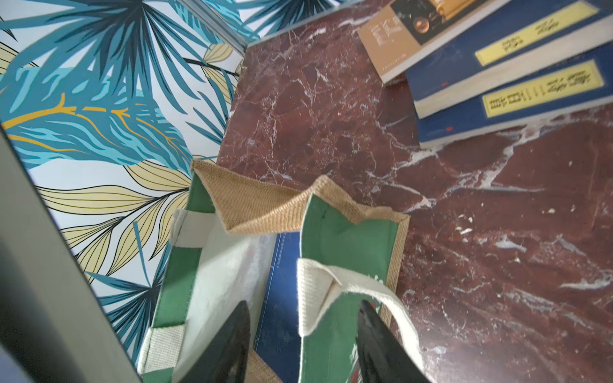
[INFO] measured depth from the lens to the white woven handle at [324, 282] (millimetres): 129
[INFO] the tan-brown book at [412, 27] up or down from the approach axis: up
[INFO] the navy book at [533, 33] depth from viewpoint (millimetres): 242
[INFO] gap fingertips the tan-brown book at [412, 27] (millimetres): 421
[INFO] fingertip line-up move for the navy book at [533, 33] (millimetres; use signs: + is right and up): (260, 125)
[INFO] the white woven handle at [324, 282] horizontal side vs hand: right
